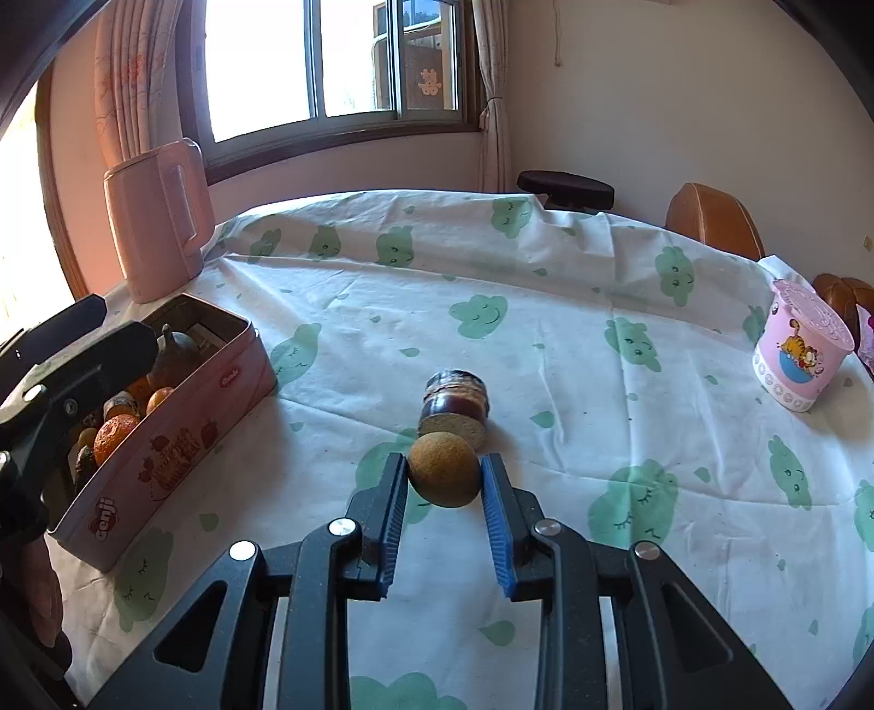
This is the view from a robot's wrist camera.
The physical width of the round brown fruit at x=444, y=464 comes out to 2.4 cm.
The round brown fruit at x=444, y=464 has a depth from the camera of 11.0 cm.
